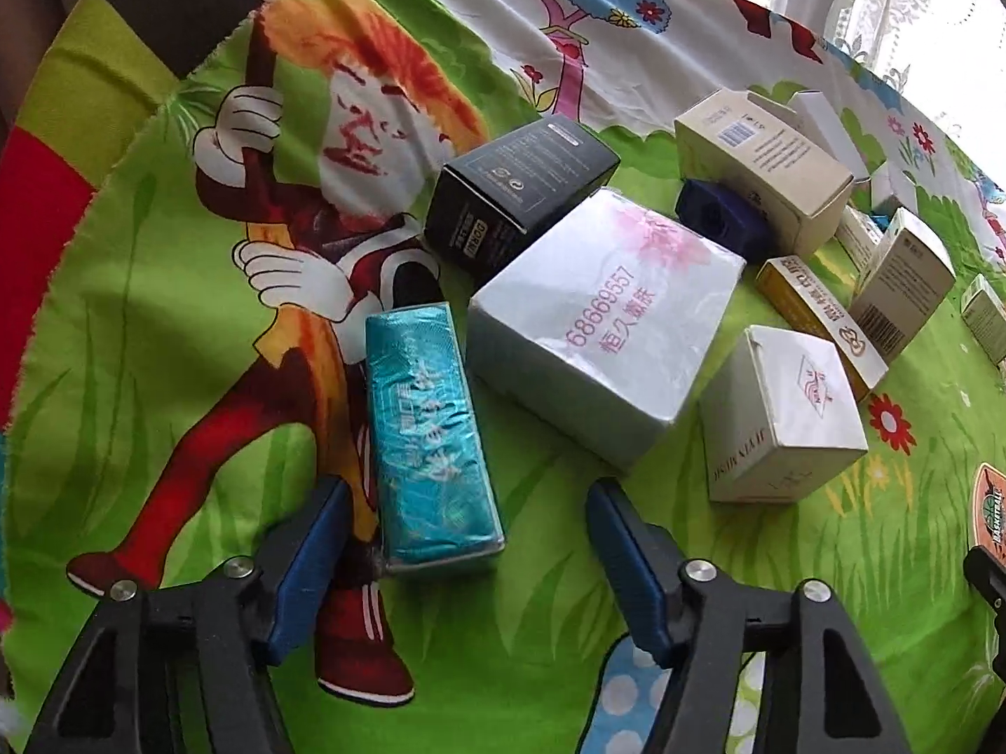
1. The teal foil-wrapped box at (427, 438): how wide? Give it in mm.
Roughly 26 millimeters.
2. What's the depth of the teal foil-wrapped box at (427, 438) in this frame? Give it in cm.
Roughly 10.4 centimeters.
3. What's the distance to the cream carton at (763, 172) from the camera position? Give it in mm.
Roughly 160 millimeters.
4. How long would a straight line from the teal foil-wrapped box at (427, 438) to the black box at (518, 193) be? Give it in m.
Roughly 0.090 meters.
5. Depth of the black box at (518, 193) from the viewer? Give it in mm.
Roughly 141 millimeters.
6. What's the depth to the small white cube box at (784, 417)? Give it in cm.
Roughly 9.1 centimeters.
